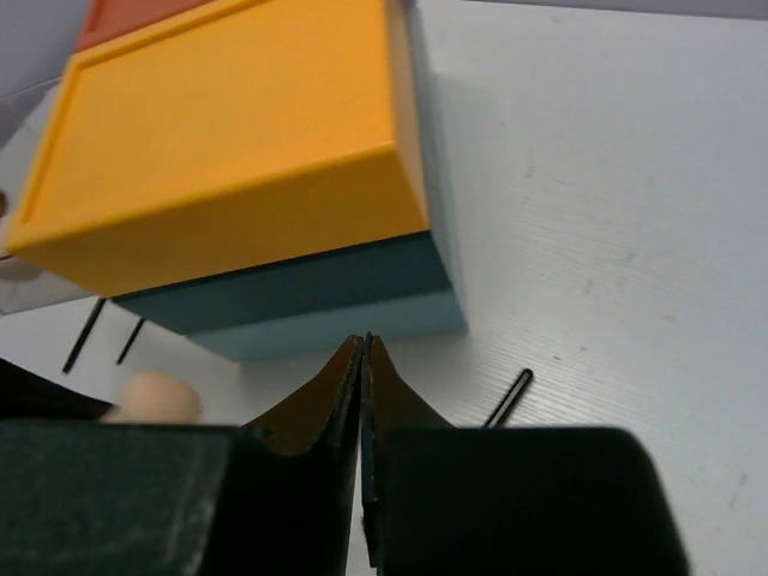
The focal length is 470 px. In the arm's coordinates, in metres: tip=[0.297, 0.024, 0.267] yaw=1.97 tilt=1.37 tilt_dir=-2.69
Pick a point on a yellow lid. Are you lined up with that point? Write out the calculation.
Yellow lid: pixel (235, 135)
Spot straight below the gripper: (464, 460)
Gap right in the image ≈ -0.078 m
Gap up in the image ≈ 0.131 m
Image right, in the arm's axes = (cos(yaw), sin(yaw)) = (cos(1.97), sin(1.97)) = (-0.389, 0.921)
Image up, in the arm's axes = (-sin(yaw), cos(yaw)) = (-0.921, -0.389)
Move = gap right · image right + gap up · image up = -0.078 · (-0.389, 0.921) + 0.131 · (-0.921, -0.389) = (-0.090, -0.123) m
Goal = tip + move = (0.297, 0.024) + (-0.090, -0.123) = (0.207, -0.099) m
Length of the move = √((-0.090)² + (-0.123)²) = 0.152 m
Lined up (within 0.02 m)? 0.152 ≥ 0.02, so no
